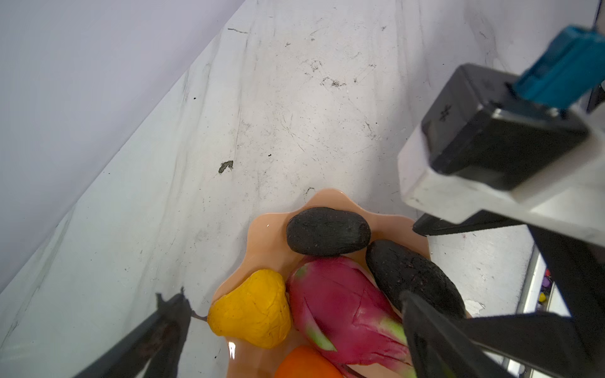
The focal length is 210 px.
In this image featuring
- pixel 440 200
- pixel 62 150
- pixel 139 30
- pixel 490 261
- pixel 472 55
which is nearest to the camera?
pixel 440 200

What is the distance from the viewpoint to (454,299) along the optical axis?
0.554 ft

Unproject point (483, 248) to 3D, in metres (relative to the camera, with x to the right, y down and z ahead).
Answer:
(0.223, 0.069, 0.254)

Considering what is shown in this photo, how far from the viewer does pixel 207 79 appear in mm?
496

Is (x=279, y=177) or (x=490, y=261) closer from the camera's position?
(x=490, y=261)

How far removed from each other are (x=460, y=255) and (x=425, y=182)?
0.823 feet

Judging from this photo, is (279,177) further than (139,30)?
No

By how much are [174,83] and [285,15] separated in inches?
12.52

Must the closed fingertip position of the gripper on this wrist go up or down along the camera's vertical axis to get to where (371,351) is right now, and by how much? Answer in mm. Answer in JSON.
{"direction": "down", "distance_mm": 79}

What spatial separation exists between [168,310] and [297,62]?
0.471 metres

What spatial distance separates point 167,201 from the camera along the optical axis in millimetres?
391

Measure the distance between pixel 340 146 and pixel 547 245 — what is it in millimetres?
273

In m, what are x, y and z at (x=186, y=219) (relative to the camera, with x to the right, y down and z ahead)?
(-0.193, 0.053, 0.368)

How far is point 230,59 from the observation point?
505 mm

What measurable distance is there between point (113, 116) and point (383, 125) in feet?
1.830

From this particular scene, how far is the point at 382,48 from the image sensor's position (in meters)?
0.408

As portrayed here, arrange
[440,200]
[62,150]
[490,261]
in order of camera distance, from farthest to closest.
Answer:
[62,150] > [490,261] > [440,200]

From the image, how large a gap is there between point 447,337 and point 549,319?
5.7 cm

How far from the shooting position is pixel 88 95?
1.372ft

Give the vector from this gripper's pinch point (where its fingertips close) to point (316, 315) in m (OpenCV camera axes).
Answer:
(0.018, 0.058, 0.098)

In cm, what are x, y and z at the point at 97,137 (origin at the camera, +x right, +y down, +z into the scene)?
(-42.9, -9.8, 45.4)

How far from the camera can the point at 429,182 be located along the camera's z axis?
0.243 ft

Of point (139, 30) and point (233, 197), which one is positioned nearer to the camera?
point (233, 197)

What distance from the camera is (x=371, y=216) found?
0.247 metres

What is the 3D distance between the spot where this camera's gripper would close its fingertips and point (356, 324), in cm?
11.4

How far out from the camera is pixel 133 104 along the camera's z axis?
1.591 feet

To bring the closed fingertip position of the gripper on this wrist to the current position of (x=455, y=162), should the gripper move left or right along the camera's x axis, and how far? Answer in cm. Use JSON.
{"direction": "right", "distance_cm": 5.0}
